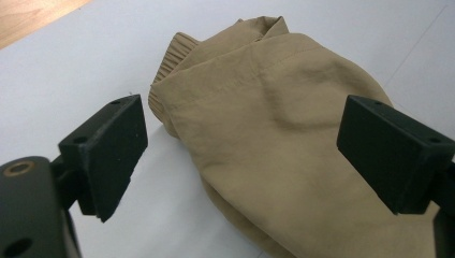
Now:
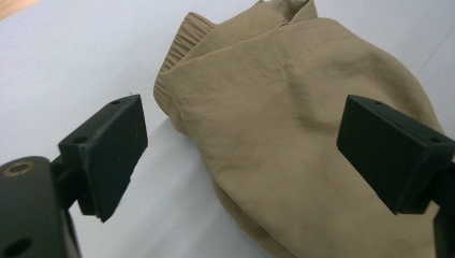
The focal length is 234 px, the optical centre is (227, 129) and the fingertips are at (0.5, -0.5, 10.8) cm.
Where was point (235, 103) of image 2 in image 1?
[216, 108]
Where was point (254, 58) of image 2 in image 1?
[232, 69]
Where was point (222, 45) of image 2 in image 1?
[205, 59]
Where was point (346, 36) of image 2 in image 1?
[312, 47]
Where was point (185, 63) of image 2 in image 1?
[173, 75]
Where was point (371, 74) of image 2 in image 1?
[338, 80]
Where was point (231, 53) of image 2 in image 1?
[212, 65]
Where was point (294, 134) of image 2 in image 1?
[271, 134]
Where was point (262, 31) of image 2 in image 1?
[239, 46]
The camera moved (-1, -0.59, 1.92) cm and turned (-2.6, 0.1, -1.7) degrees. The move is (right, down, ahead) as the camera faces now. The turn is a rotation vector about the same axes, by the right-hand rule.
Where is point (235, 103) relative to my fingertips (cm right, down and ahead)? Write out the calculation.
Same point in image 1: (216, 108)
Lens distortion: small
Corrected for the turn = (216, 108) rotated by (2.6, -0.1, 1.7) degrees = (216, 97)
Disparity in x = 216 - 235 = -19 px
Pixels from centre = 216 - 227 = -11 px
Depth = (focal length * move right - pixels from centre * move ahead) / disparity = (234 * (-1) - (-11) * 1.92) / (-19) = (-234 - (-21.12)) / (-19) = -212.88 / (-19) = 11.2 cm
Right of the camera = (x - centre x) * depth / focal length = (235 - 227) * 11.2 / 234 = 0.4 cm
Down from the camera = (y - centre y) * depth / focal length = (103 - 129) * 11.2 / 234 = -1.2 cm
Offset = (right, down, depth) - fingertips = (0.4, -1.2, 11.2) - (0.5, -0.5, 10.8) = (-0.1, -0.7, 0.4) cm
If I closed now, would that point be between the fingertips? maybe
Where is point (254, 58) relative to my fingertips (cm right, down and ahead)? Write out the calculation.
Same point in image 1: (232, 69)
Lens distortion: small
Corrected for the turn = (232, 69) rotated by (2.6, -0.1, 1.7) degrees = (234, 58)
Disparity in x = 234 - 254 = -20 px
Pixels from centre = 234 - 227 = 7 px
Depth = (focal length * move right - pixels from centre * move ahead) / disparity = (234 * (-1) - 7 * 1.92) / (-20) = (-234 - 13.44) / (-20) = -247.44 / (-20) = 12.4 cm
Right of the camera = (x - centre x) * depth / focal length = (254 - 227) * 12.4 / 234 = 1.4 cm
Down from the camera = (y - centre y) * depth / focal length = (58 - 129) * 12.4 / 234 = -3.8 cm
Offset = (right, down, depth) - fingertips = (1.4, -3.8, 12.4) - (0.5, -0.5, 10.8) = (0.9, -3.3, 1.6) cm
If I closed now, would that point be between the fingertips? no
